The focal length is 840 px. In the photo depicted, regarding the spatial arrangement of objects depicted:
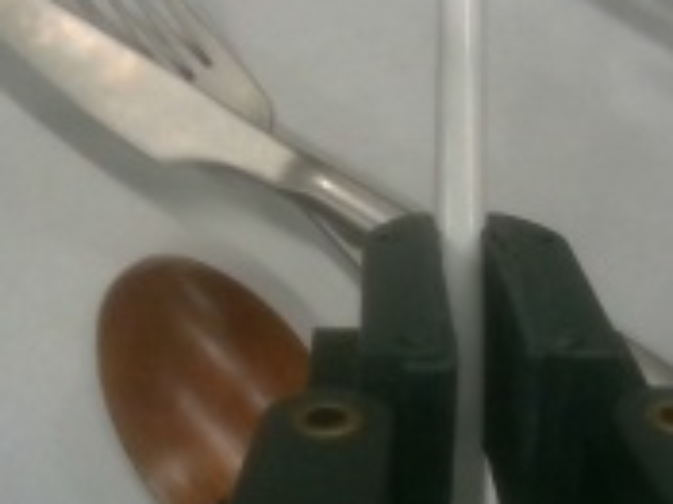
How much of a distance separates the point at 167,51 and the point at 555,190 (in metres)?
0.105

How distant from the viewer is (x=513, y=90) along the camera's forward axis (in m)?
0.203

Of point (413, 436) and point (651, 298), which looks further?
point (651, 298)

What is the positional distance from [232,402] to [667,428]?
11.4 centimetres

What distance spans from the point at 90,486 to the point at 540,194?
0.389 feet

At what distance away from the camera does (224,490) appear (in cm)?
16.5

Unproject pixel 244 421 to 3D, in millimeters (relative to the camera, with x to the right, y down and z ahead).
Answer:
(-18, 33, 168)

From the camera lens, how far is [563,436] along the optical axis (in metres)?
0.071

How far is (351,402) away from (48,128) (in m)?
0.167

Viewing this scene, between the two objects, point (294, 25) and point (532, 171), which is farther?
point (294, 25)

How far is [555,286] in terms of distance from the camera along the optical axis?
76 mm

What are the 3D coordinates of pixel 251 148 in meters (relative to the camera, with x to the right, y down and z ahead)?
(-0.019, -0.024, 0.190)

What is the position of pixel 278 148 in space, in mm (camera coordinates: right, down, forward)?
(-13, -24, 189)

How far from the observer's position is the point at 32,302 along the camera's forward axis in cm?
19.8

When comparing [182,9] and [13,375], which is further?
[182,9]

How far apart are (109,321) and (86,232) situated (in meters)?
0.037

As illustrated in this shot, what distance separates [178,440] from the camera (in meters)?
0.167

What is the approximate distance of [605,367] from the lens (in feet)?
0.224

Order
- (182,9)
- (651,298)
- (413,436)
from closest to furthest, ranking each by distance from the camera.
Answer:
1. (413,436)
2. (651,298)
3. (182,9)

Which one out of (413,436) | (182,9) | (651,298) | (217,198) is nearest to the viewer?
(413,436)

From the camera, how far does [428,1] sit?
0.705 ft

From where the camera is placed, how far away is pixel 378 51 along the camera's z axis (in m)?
0.211

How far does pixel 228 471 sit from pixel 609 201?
4.06 inches
